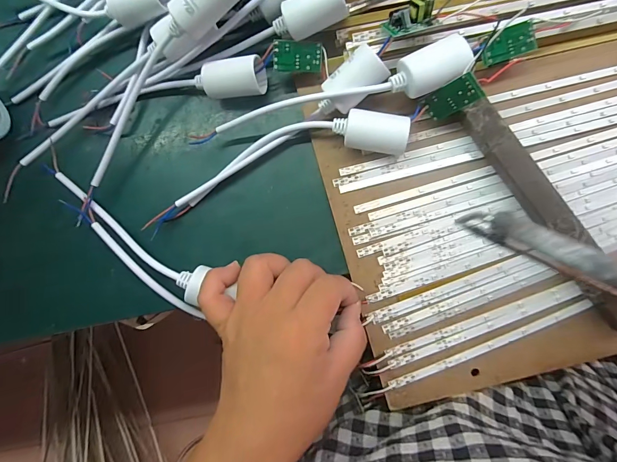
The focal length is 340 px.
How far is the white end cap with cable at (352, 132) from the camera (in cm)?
25.5
